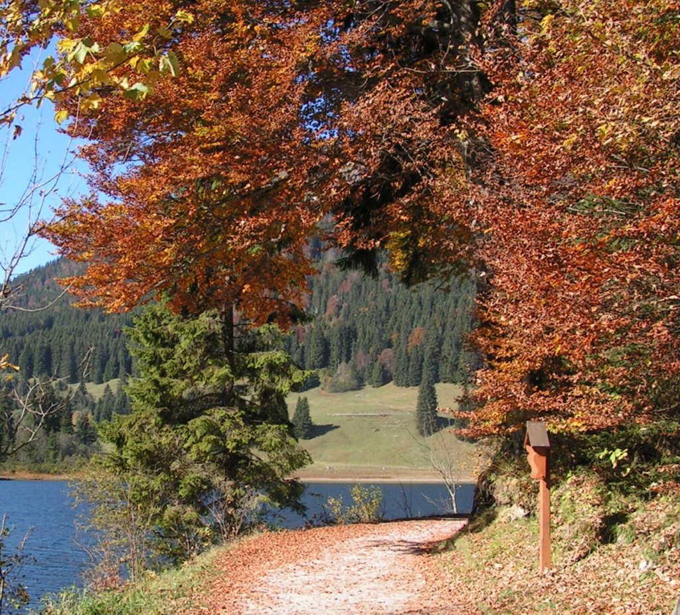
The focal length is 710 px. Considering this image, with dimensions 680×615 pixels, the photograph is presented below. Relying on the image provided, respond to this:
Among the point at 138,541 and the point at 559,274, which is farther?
the point at 138,541

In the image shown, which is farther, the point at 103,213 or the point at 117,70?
the point at 103,213

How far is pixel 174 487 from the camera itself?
18.7 meters

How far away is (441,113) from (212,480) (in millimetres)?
10759

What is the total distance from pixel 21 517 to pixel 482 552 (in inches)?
1222

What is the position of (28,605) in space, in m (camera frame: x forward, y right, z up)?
(14.59, -6.36, -6.08)

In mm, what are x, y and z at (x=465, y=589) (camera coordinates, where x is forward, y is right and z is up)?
(8078, 1417, -3187)

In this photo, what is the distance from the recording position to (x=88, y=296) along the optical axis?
1124 cm

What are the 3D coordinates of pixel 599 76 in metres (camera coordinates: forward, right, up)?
(5.80, 2.11, 1.87)

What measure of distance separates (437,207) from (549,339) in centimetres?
464

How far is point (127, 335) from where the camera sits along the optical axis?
70.8 feet

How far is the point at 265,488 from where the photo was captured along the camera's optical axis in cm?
1892

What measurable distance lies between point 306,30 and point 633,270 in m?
7.26

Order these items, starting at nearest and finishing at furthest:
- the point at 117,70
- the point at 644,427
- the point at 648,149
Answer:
the point at 648,149 < the point at 644,427 < the point at 117,70

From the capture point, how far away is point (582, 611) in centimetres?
618

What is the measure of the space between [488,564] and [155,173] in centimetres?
715

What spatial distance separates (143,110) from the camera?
10.7 metres

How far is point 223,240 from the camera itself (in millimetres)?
11117

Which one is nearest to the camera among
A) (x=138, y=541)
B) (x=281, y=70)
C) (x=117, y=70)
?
(x=117, y=70)

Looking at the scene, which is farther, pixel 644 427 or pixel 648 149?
pixel 644 427

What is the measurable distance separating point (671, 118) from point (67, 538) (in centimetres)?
2915

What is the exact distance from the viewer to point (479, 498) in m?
11.5

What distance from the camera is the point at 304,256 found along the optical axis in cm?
1426
